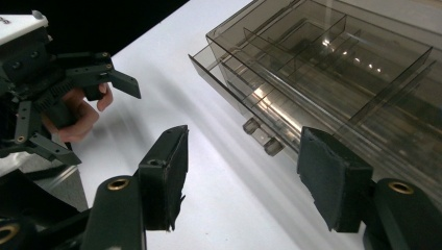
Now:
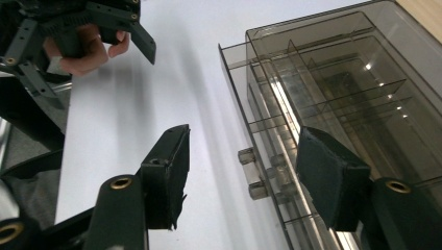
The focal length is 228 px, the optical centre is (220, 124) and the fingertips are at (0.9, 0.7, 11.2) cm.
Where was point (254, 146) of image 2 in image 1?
[254, 114]
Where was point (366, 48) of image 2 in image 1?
[308, 10]
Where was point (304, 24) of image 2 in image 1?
[249, 10]
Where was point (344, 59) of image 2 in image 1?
[296, 28]
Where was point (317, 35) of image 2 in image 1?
[264, 16]
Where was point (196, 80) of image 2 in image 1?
[182, 101]
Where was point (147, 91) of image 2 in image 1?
[143, 129]
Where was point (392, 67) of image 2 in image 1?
[333, 14]
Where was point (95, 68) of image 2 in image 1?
[90, 128]
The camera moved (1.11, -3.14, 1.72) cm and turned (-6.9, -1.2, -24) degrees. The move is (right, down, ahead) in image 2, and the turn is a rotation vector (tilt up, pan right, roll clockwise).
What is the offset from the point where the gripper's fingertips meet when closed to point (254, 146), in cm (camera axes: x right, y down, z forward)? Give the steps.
In image 1: (254, 114)
Lens distortion: small
Without the rotation = (254, 114) rotated by (6.9, 1.2, 24) degrees = (266, 103)
Disparity in y = 103 - 146 = -43 px
Pixels from centre = 103 - 124 = -21 px
Depth = (focal length * move down - pixels from centre * move ahead) / disparity = (228 * (-3.14) - (-21) * 1.72) / (-43) = (-715.92 - (-36.12)) / (-43) = -679.8 / (-43) = 15.8 cm
Right of the camera = (x - centre x) * depth / focal length = (254 - 220) * 15.8 / 228 = 2.4 cm
Down from the camera = (y - centre y) * depth / focal length = (146 - 124) * 15.8 / 228 = 1.5 cm
From the fingertips = (right, down, depth) - fingertips = (2.4, 1.5, 15.8) - (0.9, 0.7, 11.2) = (1.5, 0.8, 4.6) cm
Would closing now pinch that exact spot? no
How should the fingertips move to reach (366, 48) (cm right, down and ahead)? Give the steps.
In image 1: (308, 10)
Lens distortion: small
Without the rotation = (308, 10) rotated by (6.9, 1.2, 24) degrees = (366, 24)
Disparity in y = 24 - 48 = -24 px
Pixels from centre = 24 - 124 = -100 px
Depth = (focal length * move down - pixels from centre * move ahead) / disparity = (228 * (-3.14) - (-100) * 1.72) / (-24) = (-715.92 - (-172)) / (-24) = -543.92 / (-24) = 22.7 cm
Right of the camera: about 14.7 cm
Down from the camera: about -7.7 cm
From the fingertips = (right, down, depth) - fingertips = (14.7, -7.7, 22.7) - (0.9, 0.7, 11.2) = (13.8, -8.4, 11.5) cm
Would closing now pinch that exact spot? no
